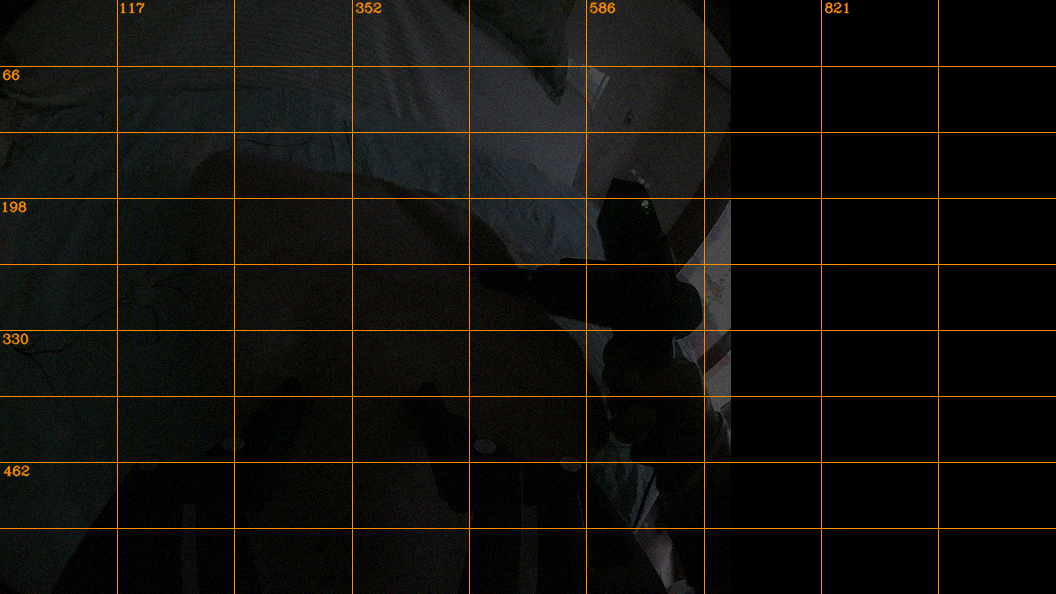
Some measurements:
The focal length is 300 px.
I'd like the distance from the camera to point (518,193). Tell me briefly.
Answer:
Looks like 45.6 centimetres.
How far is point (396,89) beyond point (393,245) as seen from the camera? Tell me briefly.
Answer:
It's 23.8 centimetres deeper.
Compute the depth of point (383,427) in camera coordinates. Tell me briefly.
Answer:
11.0 centimetres.
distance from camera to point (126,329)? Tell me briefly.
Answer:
Depth: 13.1 centimetres.
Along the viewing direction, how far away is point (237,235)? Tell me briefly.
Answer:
It's about 14.8 centimetres away.
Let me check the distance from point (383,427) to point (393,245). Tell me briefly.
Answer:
I get 11.2 centimetres.
